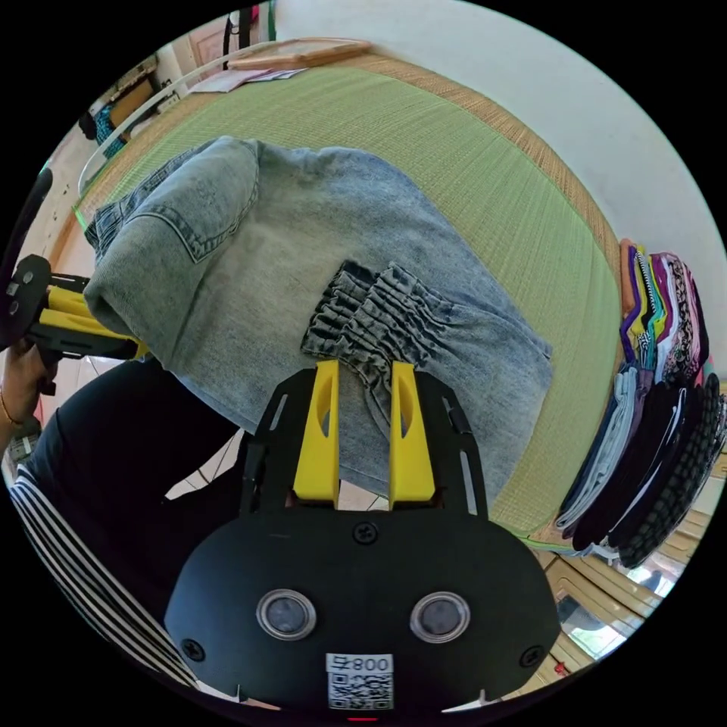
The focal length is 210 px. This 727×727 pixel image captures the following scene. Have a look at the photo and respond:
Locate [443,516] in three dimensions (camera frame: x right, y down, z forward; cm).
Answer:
(2.1, 4.0, 4.7)

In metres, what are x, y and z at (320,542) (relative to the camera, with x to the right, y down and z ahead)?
(-0.011, 0.043, 0.042)

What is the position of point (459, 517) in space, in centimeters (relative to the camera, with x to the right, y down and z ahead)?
(2.6, 4.1, 4.7)

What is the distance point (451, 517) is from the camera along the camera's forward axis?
0.047 m

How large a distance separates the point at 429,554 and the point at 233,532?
2.04 inches

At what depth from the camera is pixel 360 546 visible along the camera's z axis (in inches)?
1.62

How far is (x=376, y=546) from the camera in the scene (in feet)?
0.135

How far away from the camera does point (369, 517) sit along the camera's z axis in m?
0.047

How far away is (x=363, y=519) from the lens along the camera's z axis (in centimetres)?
4.7

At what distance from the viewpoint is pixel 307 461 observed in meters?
0.067

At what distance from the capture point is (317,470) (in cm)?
6.4

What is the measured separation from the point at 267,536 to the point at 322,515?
16 mm

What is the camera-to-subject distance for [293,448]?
70mm

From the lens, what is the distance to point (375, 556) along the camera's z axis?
39 mm
